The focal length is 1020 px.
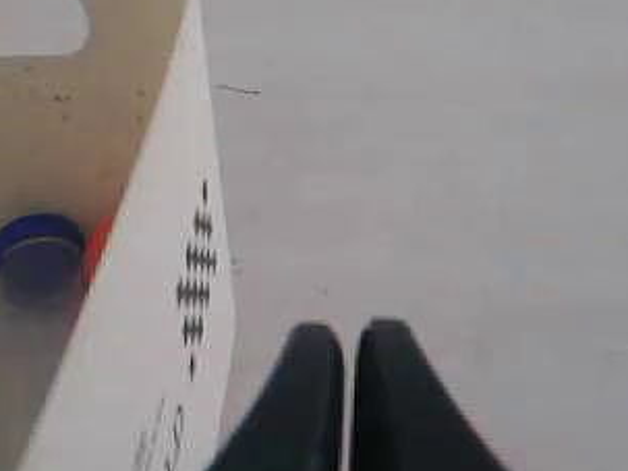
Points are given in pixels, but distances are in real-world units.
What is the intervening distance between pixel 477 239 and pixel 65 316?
0.498 feet

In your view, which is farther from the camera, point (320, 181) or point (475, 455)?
point (320, 181)

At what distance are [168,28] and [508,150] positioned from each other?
0.557 feet

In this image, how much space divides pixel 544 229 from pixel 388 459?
0.310m

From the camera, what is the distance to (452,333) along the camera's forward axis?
1.162 ft

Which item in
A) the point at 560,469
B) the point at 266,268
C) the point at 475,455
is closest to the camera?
the point at 475,455

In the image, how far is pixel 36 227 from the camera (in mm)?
374

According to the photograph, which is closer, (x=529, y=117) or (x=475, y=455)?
(x=475, y=455)

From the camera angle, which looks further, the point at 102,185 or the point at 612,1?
the point at 612,1

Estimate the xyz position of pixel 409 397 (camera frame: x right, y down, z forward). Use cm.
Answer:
(0.9, 1.5, 9.8)

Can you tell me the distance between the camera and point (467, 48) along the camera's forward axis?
484 mm

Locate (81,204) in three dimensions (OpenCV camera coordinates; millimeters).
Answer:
(-85, -12, 381)

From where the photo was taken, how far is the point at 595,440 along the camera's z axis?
12.56 inches

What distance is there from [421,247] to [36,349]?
0.462ft

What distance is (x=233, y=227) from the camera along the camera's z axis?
1.326 feet

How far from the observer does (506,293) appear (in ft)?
1.198

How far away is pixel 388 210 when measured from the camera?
1.320ft

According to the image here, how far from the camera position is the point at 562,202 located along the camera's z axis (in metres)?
0.396

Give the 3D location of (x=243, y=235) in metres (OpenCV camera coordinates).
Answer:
(-0.027, 0.000, 0.399)

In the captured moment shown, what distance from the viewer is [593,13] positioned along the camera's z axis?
0.497m

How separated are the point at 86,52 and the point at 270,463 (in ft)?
0.887

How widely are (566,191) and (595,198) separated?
0.011 metres

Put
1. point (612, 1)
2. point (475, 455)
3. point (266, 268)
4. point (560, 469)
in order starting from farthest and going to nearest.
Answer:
point (612, 1) > point (266, 268) > point (560, 469) > point (475, 455)
